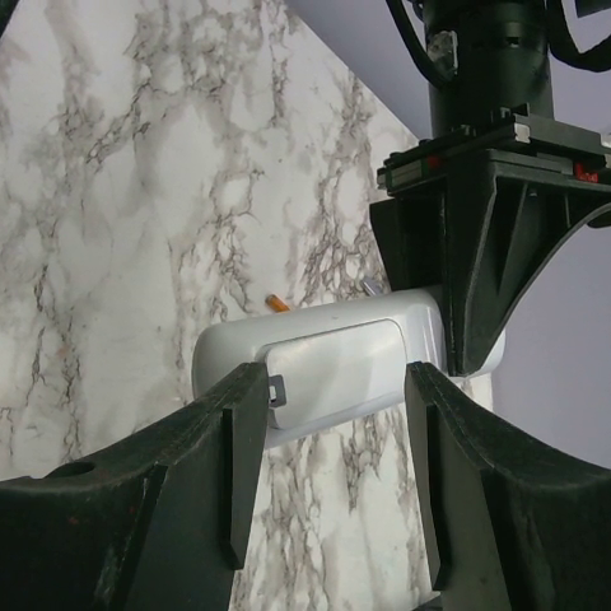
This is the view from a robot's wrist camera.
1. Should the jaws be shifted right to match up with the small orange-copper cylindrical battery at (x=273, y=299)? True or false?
False
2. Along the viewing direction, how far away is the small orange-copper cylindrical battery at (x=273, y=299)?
45.4 centimetres
